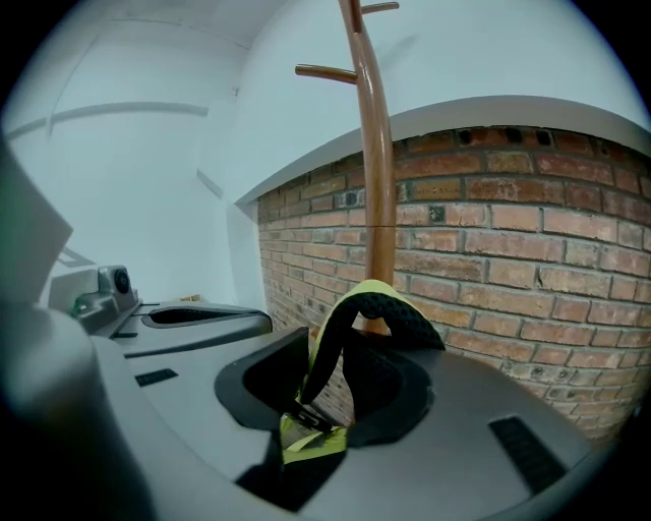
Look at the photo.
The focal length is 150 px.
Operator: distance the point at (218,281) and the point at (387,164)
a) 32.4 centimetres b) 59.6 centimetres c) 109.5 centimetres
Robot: c
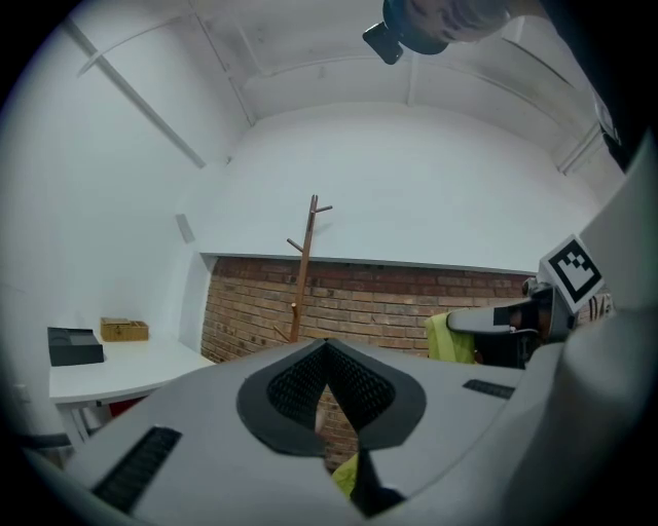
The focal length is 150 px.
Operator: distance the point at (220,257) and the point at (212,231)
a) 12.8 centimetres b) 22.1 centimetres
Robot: b
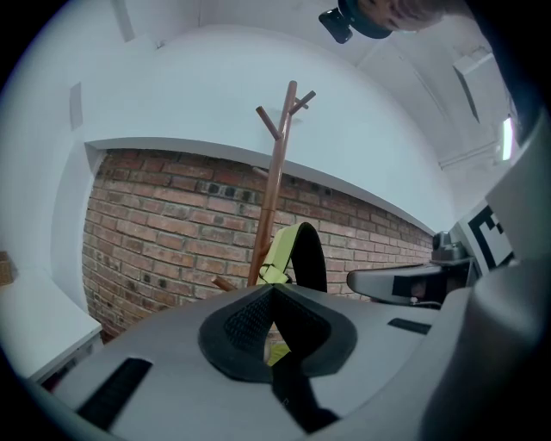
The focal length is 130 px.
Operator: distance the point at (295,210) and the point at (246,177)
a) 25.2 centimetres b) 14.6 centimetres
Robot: a
